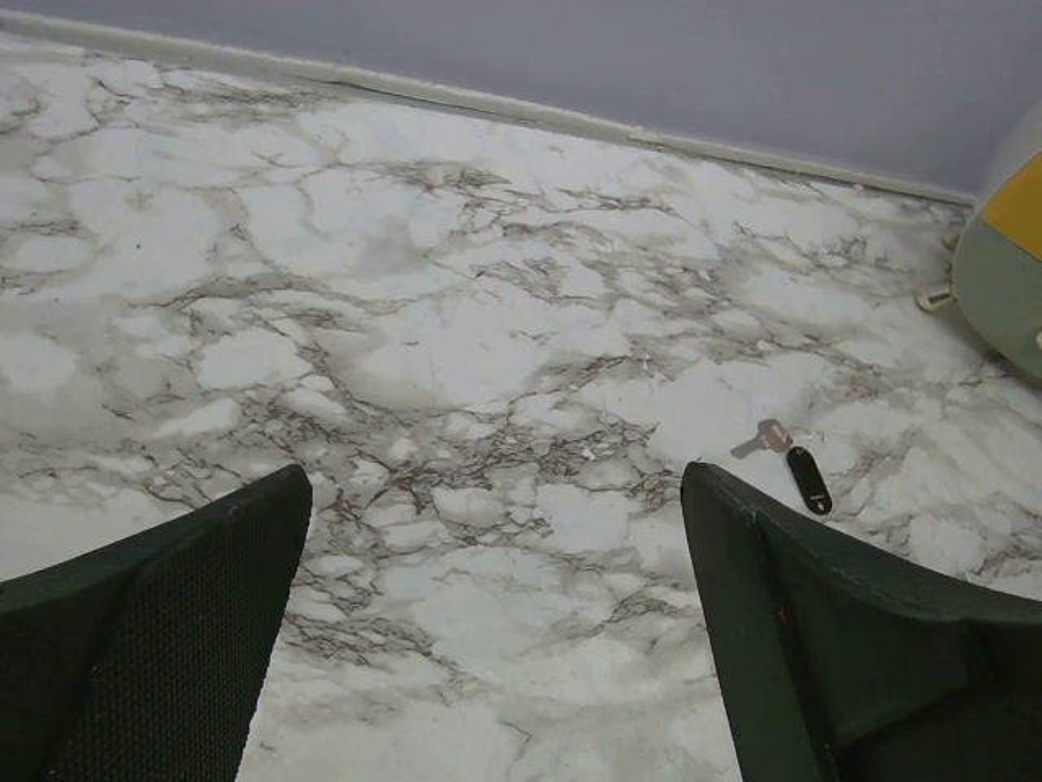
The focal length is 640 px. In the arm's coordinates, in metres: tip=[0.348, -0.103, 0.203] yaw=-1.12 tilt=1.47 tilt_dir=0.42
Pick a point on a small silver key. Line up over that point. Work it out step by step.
Small silver key: pixel (772, 435)
Where the gripper would land: (394, 653)
Offset right in the picture ≈ 0.242 m
Offset up in the picture ≈ 0.154 m
Picture right, in the arm's axes = (cos(yaw), sin(yaw)) = (cos(-1.12), sin(-1.12)) = (0.436, -0.900)
Picture up, in the arm's axes = (-sin(yaw), cos(yaw)) = (0.900, 0.436)
Move = offset right * picture right + offset up * picture up = 0.242 * (0.436, -0.900) + 0.154 * (0.900, 0.436) = (0.244, -0.151) m
New position = tip + move = (0.348, -0.103) + (0.244, -0.151) = (0.592, -0.254) m
Length of the move = sqrt(0.244^2 + (-0.151)^2) = 0.287 m
Lined up before moving (within 0.02 m)? 0.287 >= 0.02, so no
